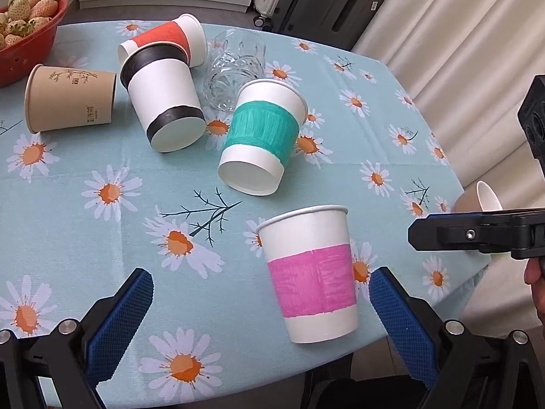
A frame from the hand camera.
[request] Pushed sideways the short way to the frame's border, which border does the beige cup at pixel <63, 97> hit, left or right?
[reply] left
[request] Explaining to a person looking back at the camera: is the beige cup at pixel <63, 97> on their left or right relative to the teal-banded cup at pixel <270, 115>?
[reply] right
